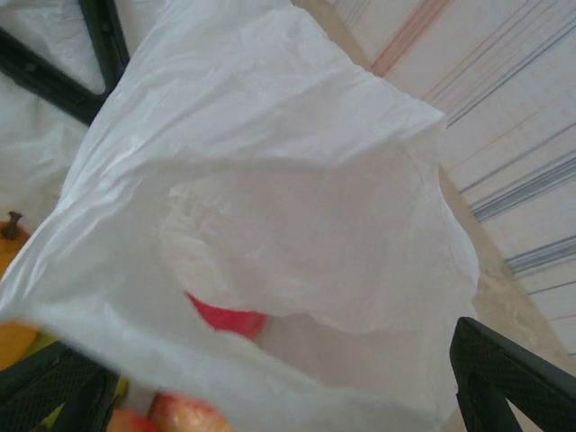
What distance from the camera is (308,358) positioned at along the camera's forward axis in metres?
0.305

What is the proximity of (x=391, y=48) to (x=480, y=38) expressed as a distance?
0.428 ft

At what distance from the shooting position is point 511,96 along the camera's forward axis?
428 mm

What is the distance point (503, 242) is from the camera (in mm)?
482

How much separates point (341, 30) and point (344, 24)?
0.020 meters

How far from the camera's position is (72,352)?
7.2 centimetres

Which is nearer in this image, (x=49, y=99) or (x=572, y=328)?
(x=49, y=99)

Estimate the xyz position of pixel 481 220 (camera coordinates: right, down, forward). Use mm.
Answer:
(276, 9, 498)

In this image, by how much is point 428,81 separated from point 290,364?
426 millimetres

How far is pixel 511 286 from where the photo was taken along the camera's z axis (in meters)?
0.467

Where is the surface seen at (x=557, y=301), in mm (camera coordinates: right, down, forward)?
(348, 112, 450)

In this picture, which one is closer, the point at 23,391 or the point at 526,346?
the point at 23,391

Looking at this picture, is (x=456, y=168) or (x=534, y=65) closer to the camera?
(x=534, y=65)

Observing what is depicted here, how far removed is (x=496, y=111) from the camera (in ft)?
1.461

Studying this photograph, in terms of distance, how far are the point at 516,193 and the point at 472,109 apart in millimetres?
124

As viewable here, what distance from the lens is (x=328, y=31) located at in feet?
1.810

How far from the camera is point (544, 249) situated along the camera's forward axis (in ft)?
1.461
